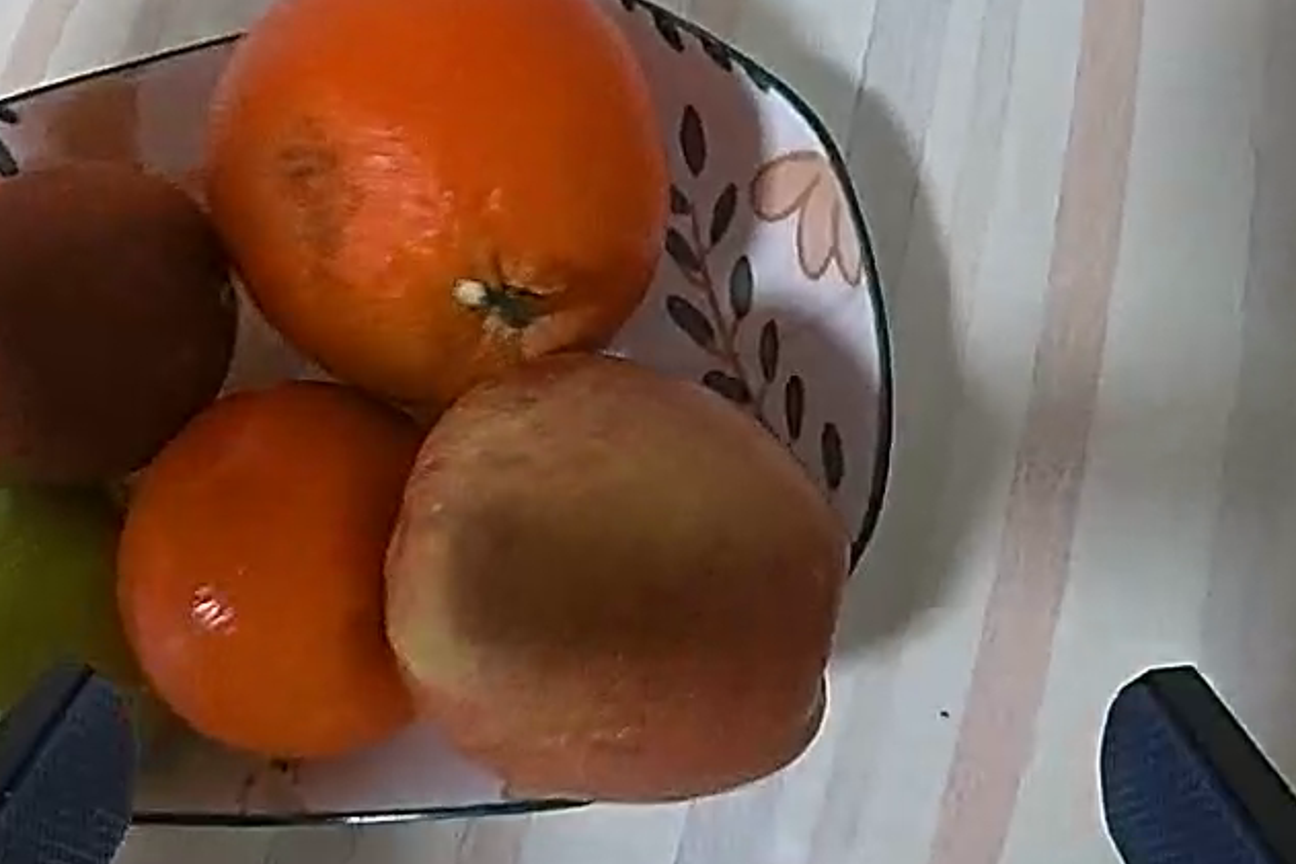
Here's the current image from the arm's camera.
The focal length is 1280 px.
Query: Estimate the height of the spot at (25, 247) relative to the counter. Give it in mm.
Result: 78 millimeters
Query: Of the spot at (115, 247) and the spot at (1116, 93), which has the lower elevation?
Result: The spot at (1116, 93)
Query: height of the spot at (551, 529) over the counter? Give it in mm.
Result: 78 millimeters
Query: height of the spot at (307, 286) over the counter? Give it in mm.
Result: 71 millimeters
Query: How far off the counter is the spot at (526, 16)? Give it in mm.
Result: 75 millimeters
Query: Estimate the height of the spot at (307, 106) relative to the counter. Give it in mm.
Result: 80 millimeters
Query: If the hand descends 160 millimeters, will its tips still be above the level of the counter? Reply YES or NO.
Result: NO
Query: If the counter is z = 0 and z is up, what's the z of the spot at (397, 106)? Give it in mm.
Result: 81 millimeters
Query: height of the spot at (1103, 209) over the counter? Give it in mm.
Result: 0 millimeters
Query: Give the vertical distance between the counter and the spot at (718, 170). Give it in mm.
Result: 17 millimeters
